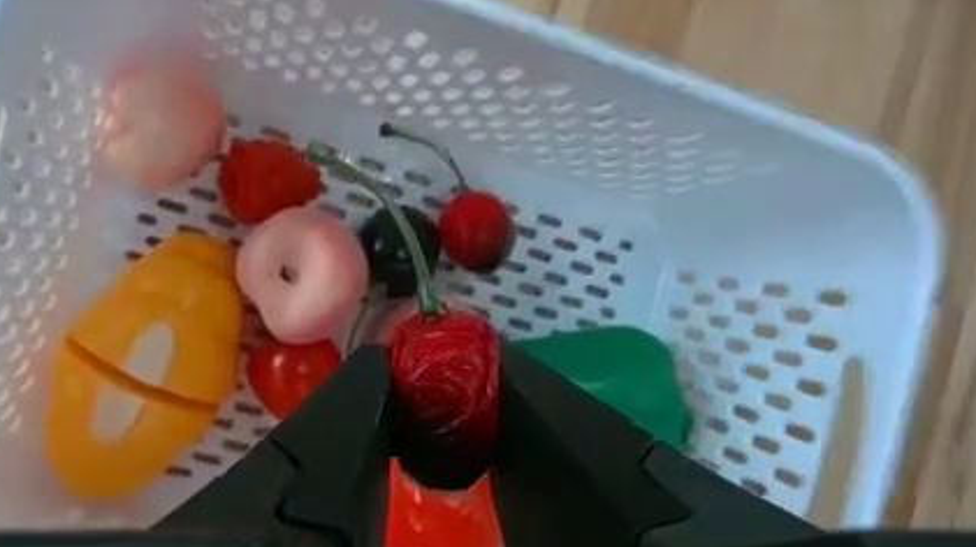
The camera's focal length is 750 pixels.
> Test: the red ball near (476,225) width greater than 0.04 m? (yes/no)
No
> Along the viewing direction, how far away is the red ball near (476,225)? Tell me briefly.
It's roughly 0.207 m from the lens.
